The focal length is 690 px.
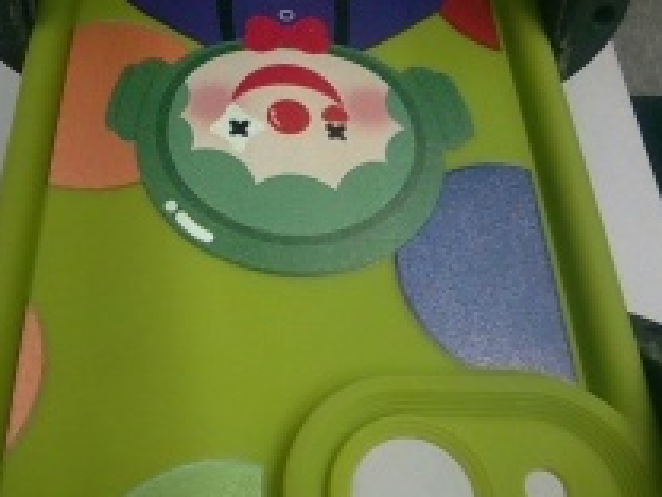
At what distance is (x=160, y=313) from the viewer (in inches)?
2.55

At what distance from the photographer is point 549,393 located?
6.5cm

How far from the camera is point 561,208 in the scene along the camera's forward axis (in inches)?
2.98

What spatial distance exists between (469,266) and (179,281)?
0.029 metres

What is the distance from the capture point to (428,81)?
0.278 feet

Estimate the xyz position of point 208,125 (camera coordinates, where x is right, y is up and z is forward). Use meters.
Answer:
(-0.014, 0.014, 0.077)

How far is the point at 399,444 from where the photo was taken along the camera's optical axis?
2.40 inches

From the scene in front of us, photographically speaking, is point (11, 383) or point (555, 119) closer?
point (11, 383)

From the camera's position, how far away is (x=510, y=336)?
0.069 meters

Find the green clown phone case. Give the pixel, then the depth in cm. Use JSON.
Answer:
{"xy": [265, 393], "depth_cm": 6.2}

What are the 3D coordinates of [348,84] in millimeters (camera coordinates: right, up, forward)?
(2, 19, 83)

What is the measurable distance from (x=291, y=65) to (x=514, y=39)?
27mm

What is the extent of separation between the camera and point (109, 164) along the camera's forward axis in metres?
0.073

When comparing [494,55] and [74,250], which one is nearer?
[74,250]

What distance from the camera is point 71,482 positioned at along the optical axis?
5.6cm
